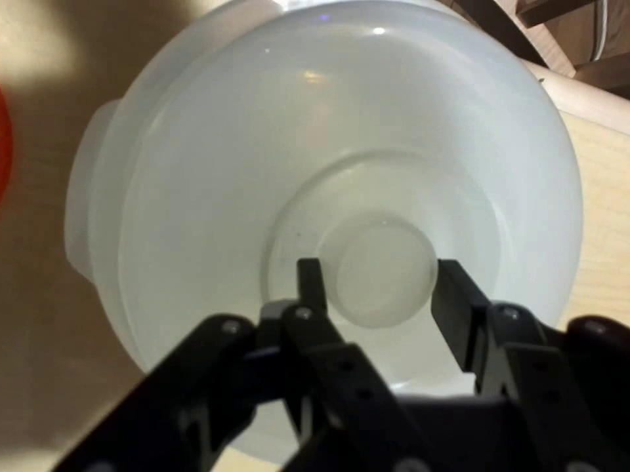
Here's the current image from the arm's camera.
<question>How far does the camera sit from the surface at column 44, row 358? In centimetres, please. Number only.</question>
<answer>30.3</answer>
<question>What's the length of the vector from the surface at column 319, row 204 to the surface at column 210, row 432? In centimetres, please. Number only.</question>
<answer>8.6</answer>
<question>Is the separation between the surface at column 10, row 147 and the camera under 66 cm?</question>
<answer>yes</answer>
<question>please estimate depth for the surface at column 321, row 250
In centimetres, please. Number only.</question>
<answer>16.8</answer>
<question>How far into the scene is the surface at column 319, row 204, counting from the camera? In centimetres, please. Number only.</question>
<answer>16.6</answer>
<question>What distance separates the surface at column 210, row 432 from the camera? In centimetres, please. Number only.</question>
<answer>10.4</answer>
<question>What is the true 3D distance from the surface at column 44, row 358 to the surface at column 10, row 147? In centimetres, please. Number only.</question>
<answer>13.5</answer>
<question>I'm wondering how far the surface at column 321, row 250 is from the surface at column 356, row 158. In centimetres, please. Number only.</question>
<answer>3.3</answer>
